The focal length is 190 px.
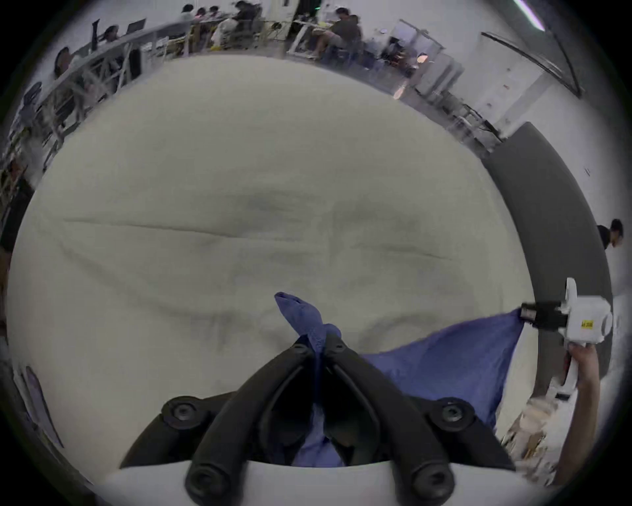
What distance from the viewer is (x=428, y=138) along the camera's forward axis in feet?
1.82

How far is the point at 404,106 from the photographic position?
0.67 m

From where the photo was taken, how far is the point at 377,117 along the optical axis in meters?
0.46

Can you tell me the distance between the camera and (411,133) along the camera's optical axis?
506 mm

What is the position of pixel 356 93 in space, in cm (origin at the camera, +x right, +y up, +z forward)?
(15.1, 60.3, 52.5)

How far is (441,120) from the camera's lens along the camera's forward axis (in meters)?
3.09

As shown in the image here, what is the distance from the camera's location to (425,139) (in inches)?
21.07

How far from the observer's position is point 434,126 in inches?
27.87

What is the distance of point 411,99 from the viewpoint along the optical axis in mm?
2886

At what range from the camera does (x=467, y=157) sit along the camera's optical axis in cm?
70.1
